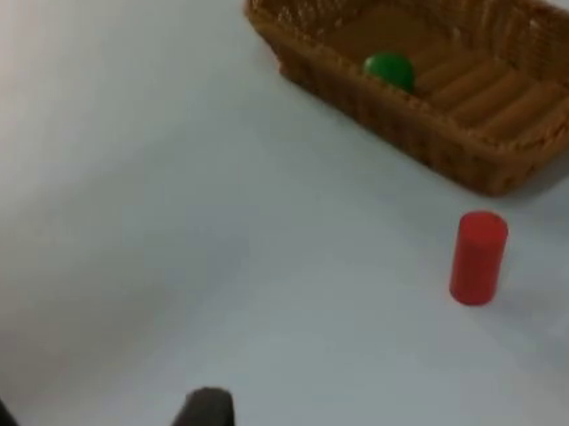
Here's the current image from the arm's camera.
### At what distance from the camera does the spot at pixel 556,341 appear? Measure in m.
0.491 m

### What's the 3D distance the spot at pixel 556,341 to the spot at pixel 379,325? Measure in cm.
10.6 cm

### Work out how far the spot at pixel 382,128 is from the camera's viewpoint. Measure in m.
0.619 m

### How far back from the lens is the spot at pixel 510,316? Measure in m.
0.506 m

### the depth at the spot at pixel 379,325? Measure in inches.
19.8 in

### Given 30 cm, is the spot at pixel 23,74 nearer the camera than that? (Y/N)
N

